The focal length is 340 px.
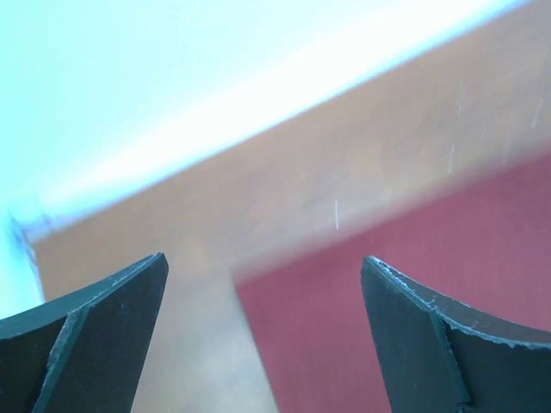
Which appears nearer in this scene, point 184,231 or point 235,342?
point 235,342

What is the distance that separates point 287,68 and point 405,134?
21.3 centimetres

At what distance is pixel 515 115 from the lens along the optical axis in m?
0.538

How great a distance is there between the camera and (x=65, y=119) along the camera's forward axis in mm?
386

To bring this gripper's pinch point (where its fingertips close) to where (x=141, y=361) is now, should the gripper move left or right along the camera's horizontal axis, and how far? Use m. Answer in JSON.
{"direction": "left", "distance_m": 0.044}

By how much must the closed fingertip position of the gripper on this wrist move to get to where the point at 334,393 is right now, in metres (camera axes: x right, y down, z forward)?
(0.067, 0.180, 0.220)

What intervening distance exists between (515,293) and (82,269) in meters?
0.563

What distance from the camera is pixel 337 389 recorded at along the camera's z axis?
0.370 metres

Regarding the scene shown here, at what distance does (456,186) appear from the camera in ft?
1.584

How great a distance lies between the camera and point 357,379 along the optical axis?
0.374 metres

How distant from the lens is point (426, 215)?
18.22 inches

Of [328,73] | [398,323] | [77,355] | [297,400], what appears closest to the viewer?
[77,355]

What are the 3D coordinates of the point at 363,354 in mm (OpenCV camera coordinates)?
(95, 167, 385)

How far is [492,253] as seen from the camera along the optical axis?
1.413ft

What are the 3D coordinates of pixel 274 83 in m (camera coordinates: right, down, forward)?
(-0.011, -0.194, 0.518)

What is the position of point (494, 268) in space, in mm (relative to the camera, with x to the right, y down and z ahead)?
(270, 75, 421)

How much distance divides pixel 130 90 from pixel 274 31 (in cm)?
20.0

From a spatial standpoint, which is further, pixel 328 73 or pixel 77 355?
pixel 328 73

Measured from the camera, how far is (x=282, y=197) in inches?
19.44

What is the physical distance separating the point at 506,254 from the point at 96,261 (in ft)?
1.802

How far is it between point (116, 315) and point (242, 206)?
0.390 meters

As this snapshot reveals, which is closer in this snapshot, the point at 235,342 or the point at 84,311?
the point at 84,311

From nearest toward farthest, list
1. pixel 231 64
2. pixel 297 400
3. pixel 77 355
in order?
1. pixel 77 355
2. pixel 297 400
3. pixel 231 64

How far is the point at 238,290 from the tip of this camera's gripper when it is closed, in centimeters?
30.0

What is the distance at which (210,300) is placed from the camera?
429 mm

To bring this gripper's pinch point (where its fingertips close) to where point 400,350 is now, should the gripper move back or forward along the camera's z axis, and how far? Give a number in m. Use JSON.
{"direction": "back", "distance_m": 0.046}

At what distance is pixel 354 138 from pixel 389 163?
0.227 ft
